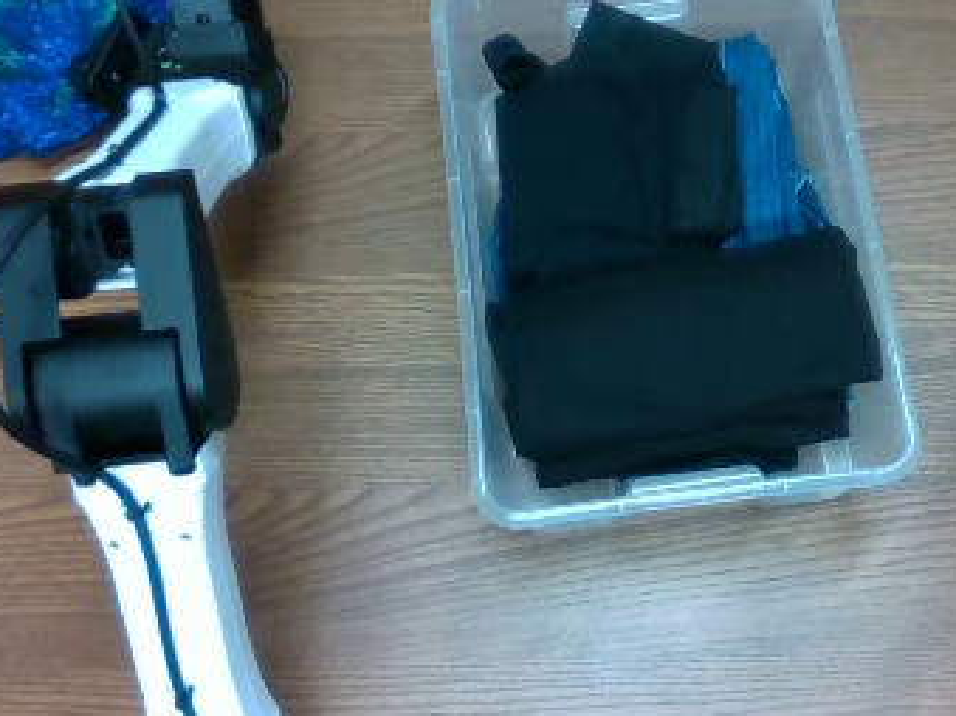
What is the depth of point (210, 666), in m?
0.647
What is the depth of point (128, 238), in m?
0.623
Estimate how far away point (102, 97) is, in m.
0.898
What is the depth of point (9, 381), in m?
0.588
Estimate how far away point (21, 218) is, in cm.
58.9
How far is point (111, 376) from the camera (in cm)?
59.0
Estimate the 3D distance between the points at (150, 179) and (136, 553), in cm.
18.1
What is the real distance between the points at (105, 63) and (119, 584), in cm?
42.0
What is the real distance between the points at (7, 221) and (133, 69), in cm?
35.2
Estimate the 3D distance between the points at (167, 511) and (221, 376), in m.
0.069
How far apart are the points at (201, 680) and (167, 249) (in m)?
0.222
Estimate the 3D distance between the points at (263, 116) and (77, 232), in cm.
20.6
